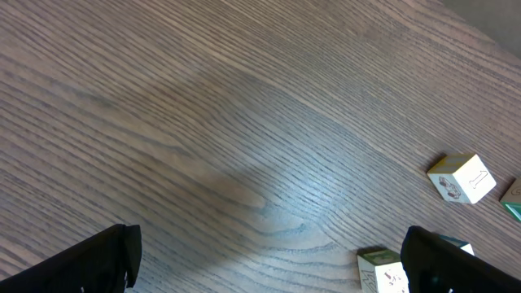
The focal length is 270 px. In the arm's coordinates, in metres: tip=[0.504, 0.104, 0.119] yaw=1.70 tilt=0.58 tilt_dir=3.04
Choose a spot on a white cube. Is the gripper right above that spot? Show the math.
White cube: at (460, 175)
Going straight down, the gripper lands at: (238, 204)
Offset right in the picture: about 0.177 m
Offset up in the picture: about 0.025 m
Picture right, in the arm's axes = (cos(yaw), sin(yaw)) = (cos(1.70), sin(1.70)) = (-0.129, 0.992)
Picture up, in the arm's axes = (-sin(yaw), cos(yaw)) = (-0.992, -0.129)
Move = offset right * picture right + offset up * picture up = 0.177 * (-0.129, 0.992) + 0.025 * (-0.992, -0.129) = (-0.048, 0.172) m
New position = tip + move = (0.504, 0.104) + (-0.048, 0.172) = (0.456, 0.276) m
Length of the move = sqrt((-0.048)^2 + 0.172^2) = 0.179 m
Lined up (within 0.02 m)? 0.179 >= 0.02, so no
